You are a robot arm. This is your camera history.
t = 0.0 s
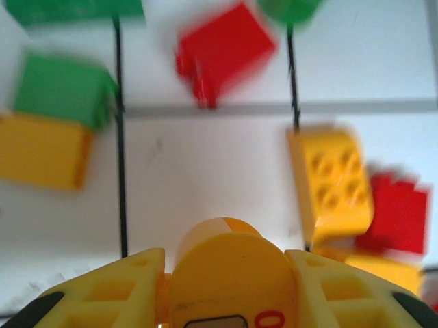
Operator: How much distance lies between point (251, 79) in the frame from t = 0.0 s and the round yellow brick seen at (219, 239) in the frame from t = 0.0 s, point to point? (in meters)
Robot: 0.111 m
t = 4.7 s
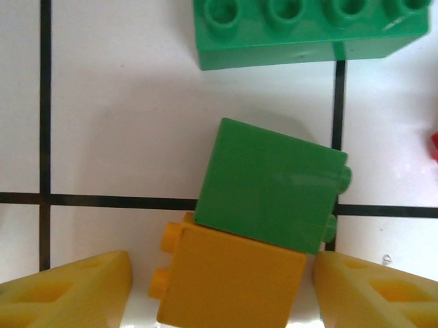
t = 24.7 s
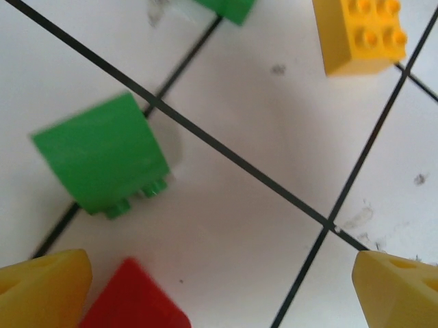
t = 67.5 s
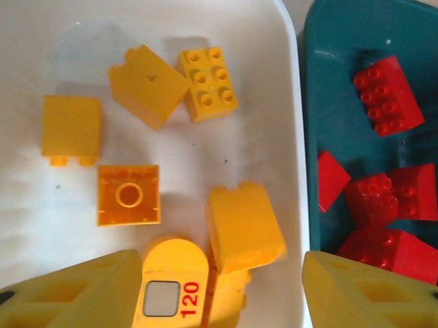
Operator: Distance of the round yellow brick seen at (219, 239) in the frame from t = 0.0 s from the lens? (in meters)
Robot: 0.073 m
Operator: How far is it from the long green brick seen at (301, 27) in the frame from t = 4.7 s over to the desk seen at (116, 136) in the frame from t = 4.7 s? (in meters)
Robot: 0.066 m
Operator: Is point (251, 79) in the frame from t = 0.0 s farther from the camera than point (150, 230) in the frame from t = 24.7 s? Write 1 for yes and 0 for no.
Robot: 1
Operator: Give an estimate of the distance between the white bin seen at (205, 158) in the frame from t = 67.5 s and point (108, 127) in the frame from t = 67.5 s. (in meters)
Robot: 0.071 m
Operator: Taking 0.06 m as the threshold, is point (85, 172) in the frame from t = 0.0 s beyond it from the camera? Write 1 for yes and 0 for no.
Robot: 1
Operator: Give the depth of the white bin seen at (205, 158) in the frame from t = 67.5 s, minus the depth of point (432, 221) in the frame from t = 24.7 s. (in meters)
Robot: 0.054 m
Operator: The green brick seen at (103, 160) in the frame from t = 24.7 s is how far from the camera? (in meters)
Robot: 0.085 m
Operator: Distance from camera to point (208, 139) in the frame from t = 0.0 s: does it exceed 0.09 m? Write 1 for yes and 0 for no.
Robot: 1
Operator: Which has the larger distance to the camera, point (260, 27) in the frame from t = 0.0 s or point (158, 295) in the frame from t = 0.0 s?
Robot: point (260, 27) in the frame from t = 0.0 s
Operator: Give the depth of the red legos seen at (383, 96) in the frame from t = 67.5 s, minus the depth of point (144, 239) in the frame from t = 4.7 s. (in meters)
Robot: 0.141 m
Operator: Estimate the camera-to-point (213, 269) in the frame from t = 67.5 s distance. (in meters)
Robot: 0.162 m
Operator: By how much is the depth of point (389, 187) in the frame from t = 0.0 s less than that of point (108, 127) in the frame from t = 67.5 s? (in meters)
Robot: 0.037 m
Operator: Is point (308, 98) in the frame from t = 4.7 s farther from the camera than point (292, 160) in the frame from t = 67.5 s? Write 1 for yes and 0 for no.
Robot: 0
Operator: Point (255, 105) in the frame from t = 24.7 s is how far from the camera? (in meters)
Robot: 0.128 m
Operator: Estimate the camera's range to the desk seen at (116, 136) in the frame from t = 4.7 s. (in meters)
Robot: 0.092 m
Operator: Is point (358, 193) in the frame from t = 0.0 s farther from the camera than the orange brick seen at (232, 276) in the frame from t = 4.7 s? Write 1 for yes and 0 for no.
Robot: 1
